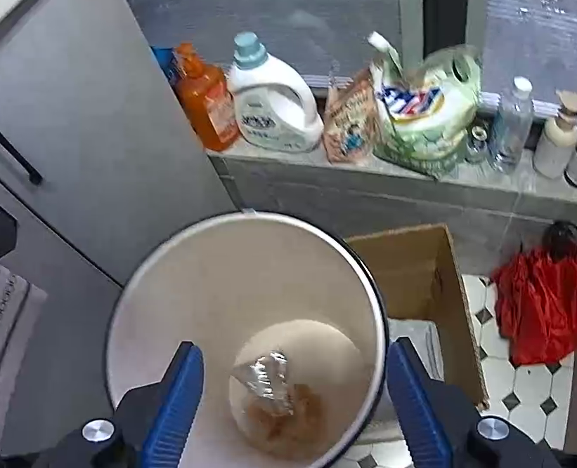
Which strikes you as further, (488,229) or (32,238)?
(488,229)

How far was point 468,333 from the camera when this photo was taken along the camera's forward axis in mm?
550

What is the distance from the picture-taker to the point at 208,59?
0.828 m

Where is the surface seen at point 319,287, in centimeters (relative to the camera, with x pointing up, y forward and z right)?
(-5.2, 42.3, 3.0)

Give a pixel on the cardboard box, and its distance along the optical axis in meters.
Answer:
(424, 275), 0.739 meters

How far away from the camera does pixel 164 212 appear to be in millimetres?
764

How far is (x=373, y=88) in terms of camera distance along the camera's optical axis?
681mm

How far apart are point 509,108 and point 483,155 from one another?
124 mm

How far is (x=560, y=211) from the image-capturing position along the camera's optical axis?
0.709 m

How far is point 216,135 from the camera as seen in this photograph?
0.838m

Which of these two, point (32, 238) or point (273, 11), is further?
point (273, 11)

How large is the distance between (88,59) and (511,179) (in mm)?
728

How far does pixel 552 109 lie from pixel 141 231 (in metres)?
0.757

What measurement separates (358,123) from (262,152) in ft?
0.708

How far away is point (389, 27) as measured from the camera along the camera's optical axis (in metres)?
0.652

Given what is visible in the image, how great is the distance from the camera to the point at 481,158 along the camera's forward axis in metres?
0.731

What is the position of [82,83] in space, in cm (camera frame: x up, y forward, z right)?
(20.5, 51.6, -28.0)

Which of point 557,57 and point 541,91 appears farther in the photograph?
point 541,91
